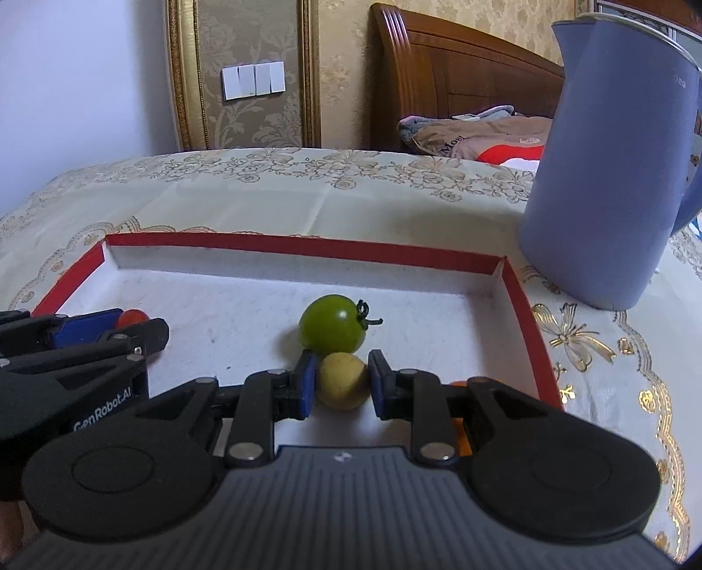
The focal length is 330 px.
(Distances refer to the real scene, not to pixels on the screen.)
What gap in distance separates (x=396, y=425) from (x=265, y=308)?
0.372 feet

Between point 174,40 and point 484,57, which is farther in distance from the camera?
point 484,57

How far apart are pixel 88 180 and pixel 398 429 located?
65.4cm

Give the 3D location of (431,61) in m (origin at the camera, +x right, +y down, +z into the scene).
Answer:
(0.319, -0.776, 0.950)

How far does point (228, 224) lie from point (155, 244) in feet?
0.29

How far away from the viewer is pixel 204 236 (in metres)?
0.22

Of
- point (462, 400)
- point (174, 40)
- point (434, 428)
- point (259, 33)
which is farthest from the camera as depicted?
point (259, 33)

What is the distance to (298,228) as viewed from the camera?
11.70 inches

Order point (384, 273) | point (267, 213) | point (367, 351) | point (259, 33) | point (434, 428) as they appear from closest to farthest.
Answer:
1. point (434, 428)
2. point (367, 351)
3. point (384, 273)
4. point (267, 213)
5. point (259, 33)

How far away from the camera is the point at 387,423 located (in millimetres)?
149

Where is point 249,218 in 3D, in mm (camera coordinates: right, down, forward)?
(-92, -60, 313)

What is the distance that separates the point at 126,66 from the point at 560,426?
1012 millimetres

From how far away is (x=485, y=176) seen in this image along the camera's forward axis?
1.355 ft

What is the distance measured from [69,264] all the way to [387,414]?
35.2cm

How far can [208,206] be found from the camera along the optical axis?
13.26 inches

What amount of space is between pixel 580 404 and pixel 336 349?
0.15 m

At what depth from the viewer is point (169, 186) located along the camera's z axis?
0.38m

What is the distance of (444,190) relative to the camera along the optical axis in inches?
14.46

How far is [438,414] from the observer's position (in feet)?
0.23

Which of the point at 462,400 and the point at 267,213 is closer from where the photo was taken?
the point at 462,400

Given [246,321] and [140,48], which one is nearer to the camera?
[246,321]

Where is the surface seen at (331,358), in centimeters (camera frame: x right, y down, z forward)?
(-0.5, 3.4, 13.6)

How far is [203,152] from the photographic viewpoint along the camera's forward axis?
50.1cm
